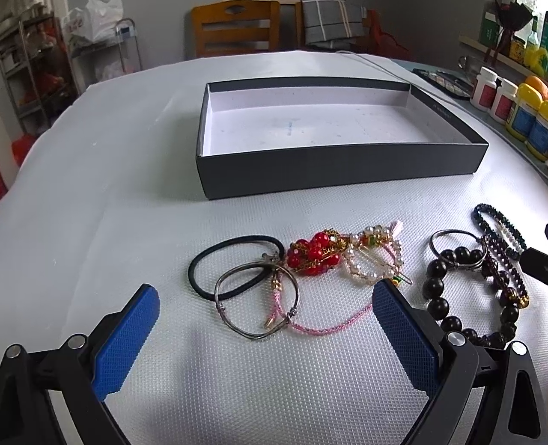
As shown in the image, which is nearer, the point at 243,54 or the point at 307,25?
the point at 243,54

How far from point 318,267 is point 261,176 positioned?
0.08 metres

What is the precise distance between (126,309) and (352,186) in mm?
191

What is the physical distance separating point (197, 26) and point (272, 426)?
4.500ft

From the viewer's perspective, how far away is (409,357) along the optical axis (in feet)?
0.23

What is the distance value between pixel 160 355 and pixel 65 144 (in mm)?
343

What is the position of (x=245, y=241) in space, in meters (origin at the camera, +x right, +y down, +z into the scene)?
(-0.019, 0.013, 0.175)

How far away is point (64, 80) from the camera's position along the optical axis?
157.5 cm

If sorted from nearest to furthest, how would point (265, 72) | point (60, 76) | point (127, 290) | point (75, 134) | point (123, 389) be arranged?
1. point (123, 389)
2. point (127, 290)
3. point (75, 134)
4. point (265, 72)
5. point (60, 76)

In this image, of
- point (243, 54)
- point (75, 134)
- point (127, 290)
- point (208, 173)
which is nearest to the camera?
point (127, 290)

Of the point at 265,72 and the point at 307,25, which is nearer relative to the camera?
the point at 265,72

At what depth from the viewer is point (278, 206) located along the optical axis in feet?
0.65

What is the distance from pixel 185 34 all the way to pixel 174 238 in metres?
1.29

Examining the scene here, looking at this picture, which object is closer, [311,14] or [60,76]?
[311,14]

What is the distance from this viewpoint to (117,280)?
0.500ft

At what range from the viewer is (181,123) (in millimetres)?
295

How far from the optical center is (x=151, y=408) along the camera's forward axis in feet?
0.33

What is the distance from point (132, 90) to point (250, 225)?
41.6cm

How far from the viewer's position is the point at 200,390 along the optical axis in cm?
11.2

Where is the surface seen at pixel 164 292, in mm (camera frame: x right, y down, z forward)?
(-68, 44, 149)

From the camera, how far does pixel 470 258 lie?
5.94 inches

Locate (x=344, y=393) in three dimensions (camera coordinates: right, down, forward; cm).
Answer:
(3.6, 8.8, 11.1)

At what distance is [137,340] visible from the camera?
3.22 inches
